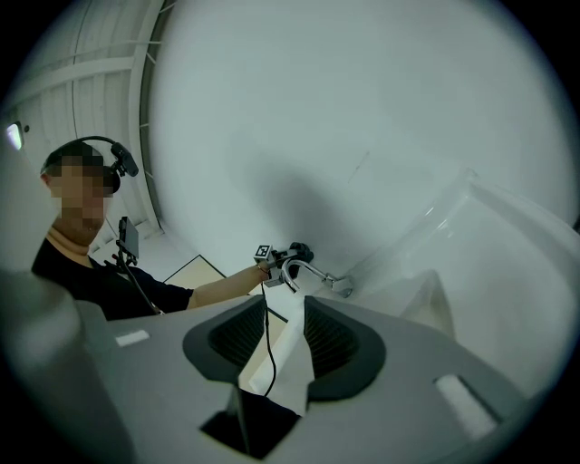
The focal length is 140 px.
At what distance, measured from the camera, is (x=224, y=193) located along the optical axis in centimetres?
60.3

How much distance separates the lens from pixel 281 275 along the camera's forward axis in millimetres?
477

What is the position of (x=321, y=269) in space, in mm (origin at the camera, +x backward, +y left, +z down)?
(-544, -138, 169)

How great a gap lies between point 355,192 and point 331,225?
12.9 cm

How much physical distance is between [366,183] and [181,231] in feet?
5.343

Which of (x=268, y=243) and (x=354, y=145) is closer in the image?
(x=354, y=145)

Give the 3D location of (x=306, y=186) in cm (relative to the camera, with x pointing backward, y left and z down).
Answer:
(-40.1, -5.7, -12.9)

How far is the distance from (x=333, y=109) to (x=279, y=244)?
508mm

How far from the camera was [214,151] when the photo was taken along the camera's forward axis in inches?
20.05

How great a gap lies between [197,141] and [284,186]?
530 millimetres

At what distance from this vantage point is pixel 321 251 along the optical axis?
498 millimetres

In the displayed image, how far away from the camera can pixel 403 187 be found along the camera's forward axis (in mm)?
270

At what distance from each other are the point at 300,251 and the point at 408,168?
1.361 feet

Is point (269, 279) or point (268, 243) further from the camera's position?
point (268, 243)

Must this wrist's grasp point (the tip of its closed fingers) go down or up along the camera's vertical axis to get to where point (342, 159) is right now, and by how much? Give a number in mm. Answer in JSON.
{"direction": "up", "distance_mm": 231}

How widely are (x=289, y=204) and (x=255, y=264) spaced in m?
0.465

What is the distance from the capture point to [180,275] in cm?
106.8

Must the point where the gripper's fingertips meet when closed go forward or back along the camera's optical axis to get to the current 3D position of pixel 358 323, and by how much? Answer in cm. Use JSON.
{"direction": "back", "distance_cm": 4.6}

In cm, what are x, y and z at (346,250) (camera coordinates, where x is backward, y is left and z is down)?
(-44.1, -20.0, 7.4)

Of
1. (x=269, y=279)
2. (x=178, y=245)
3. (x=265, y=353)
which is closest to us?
(x=269, y=279)

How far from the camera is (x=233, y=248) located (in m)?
0.810

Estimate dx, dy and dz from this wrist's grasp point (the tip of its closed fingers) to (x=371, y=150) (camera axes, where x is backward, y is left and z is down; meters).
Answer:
(-0.166, -0.207, -0.240)

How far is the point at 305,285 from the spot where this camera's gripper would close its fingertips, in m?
0.603

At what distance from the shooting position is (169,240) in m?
1.546

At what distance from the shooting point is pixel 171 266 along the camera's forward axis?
4.352 ft

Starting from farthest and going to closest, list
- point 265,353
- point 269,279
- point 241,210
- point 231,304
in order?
1. point 265,353
2. point 241,210
3. point 269,279
4. point 231,304

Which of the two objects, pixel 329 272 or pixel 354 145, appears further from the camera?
pixel 329 272
